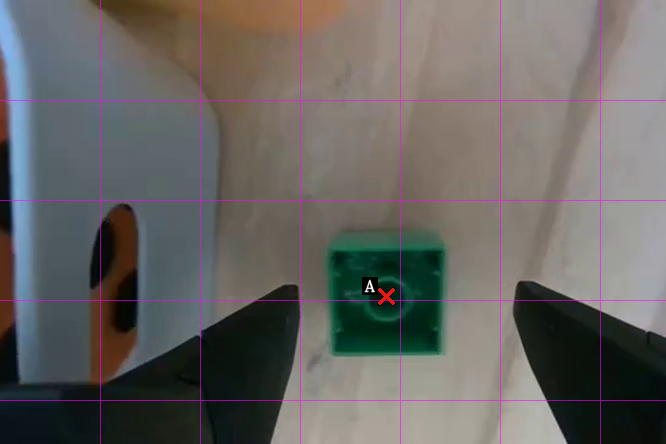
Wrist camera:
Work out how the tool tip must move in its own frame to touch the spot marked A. left: 0.5 centimetres; down: 0.2 centimetres; forward: 0.3 centimetres
